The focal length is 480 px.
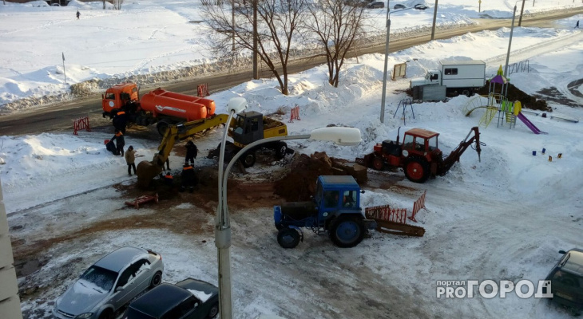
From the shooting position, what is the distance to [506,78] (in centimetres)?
3173

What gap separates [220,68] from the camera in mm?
44344

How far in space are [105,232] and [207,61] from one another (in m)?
30.8

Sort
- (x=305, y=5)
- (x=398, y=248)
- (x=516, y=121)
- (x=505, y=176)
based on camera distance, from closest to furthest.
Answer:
(x=398, y=248) → (x=505, y=176) → (x=516, y=121) → (x=305, y=5)

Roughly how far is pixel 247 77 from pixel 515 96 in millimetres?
20806

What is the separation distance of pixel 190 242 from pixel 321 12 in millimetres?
26918

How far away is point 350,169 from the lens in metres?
19.9

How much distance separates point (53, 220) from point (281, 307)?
30.7 feet

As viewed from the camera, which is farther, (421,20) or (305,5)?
(421,20)

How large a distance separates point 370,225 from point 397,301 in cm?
301

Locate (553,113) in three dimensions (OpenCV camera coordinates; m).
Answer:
(15.97, -2.80, 29.58)

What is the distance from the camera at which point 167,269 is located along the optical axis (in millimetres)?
13930

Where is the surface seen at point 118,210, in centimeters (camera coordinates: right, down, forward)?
(-630, 188, 1766)

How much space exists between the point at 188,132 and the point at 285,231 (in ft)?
28.8

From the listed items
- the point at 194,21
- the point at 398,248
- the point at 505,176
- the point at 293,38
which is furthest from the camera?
the point at 194,21

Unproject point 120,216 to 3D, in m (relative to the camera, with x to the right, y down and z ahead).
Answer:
(-6.10, 2.03, 17.23)

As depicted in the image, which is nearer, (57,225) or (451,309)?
(451,309)

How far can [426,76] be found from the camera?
1358 inches

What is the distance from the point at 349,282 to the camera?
13.4 m

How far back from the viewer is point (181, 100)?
25.3 m

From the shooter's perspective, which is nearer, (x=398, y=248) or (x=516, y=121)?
(x=398, y=248)

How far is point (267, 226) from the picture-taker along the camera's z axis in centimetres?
1656

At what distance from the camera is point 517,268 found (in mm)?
14133
